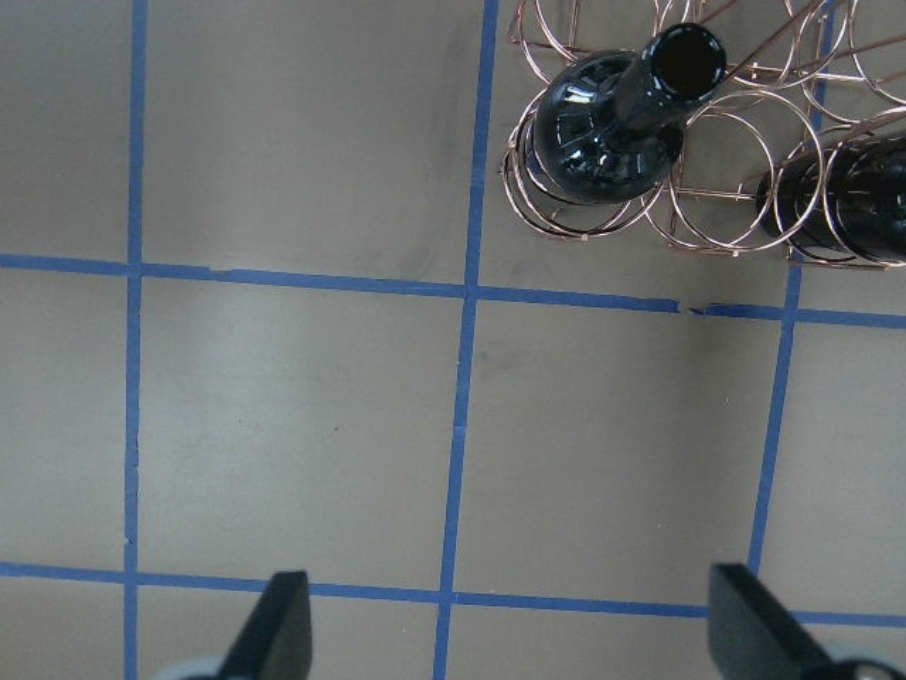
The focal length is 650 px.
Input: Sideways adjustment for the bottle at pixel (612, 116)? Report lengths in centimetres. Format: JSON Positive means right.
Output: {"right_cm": 5.2}
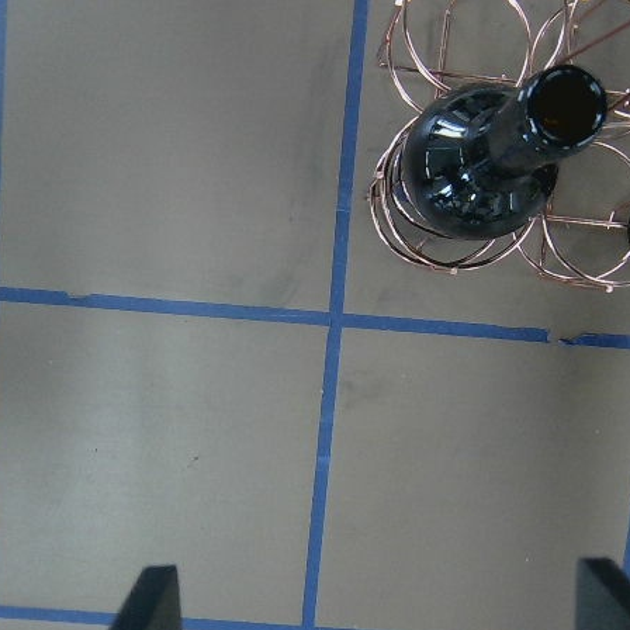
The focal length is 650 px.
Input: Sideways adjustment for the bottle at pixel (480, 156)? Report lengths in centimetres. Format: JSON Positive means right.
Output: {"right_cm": 5.0}
